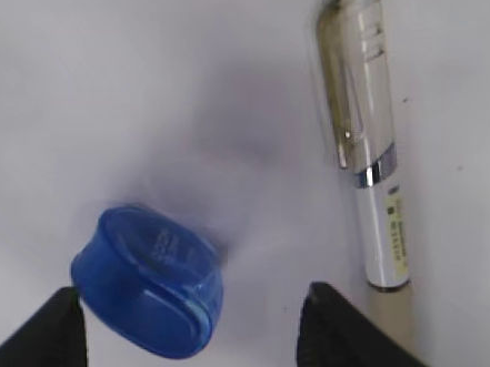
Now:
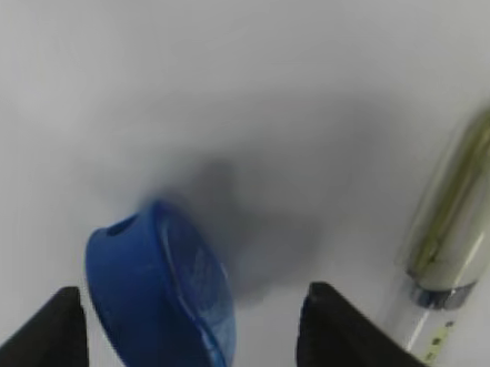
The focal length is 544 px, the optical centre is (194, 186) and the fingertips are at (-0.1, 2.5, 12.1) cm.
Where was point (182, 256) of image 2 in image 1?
[146, 242]
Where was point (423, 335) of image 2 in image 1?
[380, 211]
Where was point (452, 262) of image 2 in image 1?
[363, 139]
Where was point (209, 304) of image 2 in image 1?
[182, 271]
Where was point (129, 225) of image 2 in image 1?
[91, 244]
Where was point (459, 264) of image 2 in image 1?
[370, 138]
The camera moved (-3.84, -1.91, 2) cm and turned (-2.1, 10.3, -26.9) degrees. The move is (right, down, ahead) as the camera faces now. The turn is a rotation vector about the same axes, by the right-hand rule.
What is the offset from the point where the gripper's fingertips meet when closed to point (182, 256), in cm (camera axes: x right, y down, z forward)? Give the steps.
Same point in image 1: (146, 242)
Lens distortion: small
Corrected for the turn = (146, 242) rotated by (2.1, -10.3, 26.9) degrees = (32, 172)
Disparity in x = 32 − 182 = -150 px
Pixels from centre = 32 − 194 = -162 px
Depth = (focal length × move right − pixels from centre × move ahead) ÷ disparity = (544 × (-3.84) − (-162) × 2) ÷ (-150) = (-2088.96 − (-324)) ÷ (-150) = -1764.96 ÷ (-150) = 11.8 cm
Right of the camera = (x − centre x) × depth ÷ focal length = (182 − 194) × 11.8 ÷ 544 = -0.3 cm
Down from the camera = (y − centre y) × depth ÷ focal length = (256 − 186) × 11.8 ÷ 544 = 1.5 cm
Offset = (right, down, depth) − fingertips = (-0.3, 1.5, 11.8) − (-0.1, 2.5, 12.1) = (-0.2, -1.0, -0.3) cm
Between the fingers? maybe
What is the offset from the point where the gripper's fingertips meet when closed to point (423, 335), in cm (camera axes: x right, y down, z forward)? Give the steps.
Same point in image 1: (380, 211)
Lens distortion: small
Corrected for the turn = (380, 211) rotated by (2.1, -10.3, 26.9) degrees = (254, 247)
Disparity in x = 254 − 423 = -169 px
Pixels from centre = 254 − 194 = 60 px
Depth = (focal length × move right − pixels from centre × move ahead) ÷ disparity = (544 × (-3.84) − 60 × 2) ÷ (-169) = (-2088.96 − 120) ÷ (-169) = -2208.96 ÷ (-169) = 13.1 cm
Right of the camera = (x − centre x) × depth ÷ focal length = (423 − 194) × 13.1 ÷ 544 = 5.5 cm
Down from the camera = (y − centre y) × depth ÷ focal length = (335 − 186) × 13.1 ÷ 544 = 3.6 cm
Offset = (right, down, depth) − fingertips = (5.5, 3.6, 13.1) − (-0.1, 2.5, 12.1) = (5.6, 1.1, 1.0) cm
Between the fingers? no
